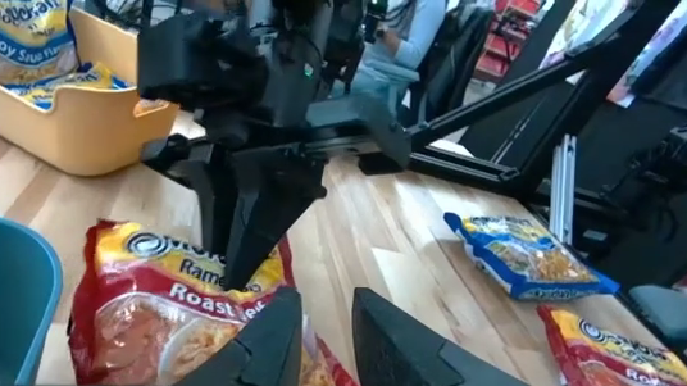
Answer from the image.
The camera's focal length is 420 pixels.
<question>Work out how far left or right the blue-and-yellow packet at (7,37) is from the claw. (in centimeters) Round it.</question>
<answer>25 cm left</answer>
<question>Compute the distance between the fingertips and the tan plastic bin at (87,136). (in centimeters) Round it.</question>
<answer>26 cm</answer>
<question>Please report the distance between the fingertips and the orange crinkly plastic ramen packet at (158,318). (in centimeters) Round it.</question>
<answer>11 cm</answer>
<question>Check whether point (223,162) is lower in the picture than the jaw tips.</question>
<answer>no</answer>
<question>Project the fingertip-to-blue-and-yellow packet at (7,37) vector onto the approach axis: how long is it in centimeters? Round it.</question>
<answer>28 cm</answer>
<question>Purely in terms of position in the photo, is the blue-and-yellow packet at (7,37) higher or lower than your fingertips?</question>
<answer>higher</answer>
